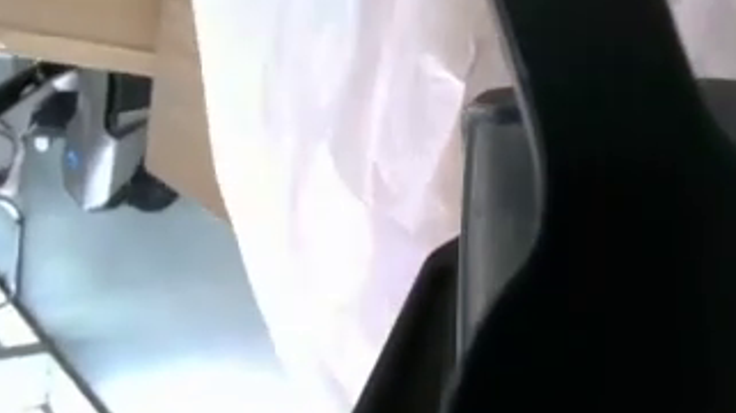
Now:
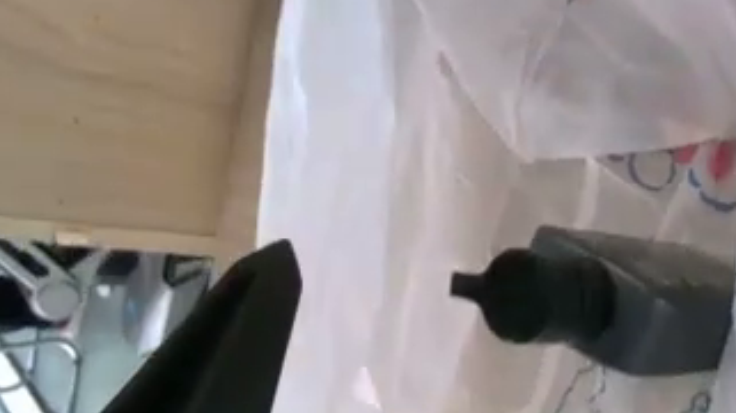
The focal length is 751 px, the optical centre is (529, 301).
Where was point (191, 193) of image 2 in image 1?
out of view
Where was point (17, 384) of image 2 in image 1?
out of view
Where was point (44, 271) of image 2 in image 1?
out of view
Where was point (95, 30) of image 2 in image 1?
out of view
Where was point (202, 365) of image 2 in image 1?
on the gripper
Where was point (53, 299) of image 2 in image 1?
out of view
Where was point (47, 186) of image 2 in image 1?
out of view
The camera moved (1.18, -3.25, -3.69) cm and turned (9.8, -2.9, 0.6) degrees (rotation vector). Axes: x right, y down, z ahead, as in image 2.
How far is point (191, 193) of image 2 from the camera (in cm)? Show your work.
Same point in image 1: out of view, so can't triangulate
Depth by eye ≈ 63.7 cm
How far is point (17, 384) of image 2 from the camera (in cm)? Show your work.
Same point in image 1: out of view, so can't triangulate
Depth by eye ≈ 301.1 cm
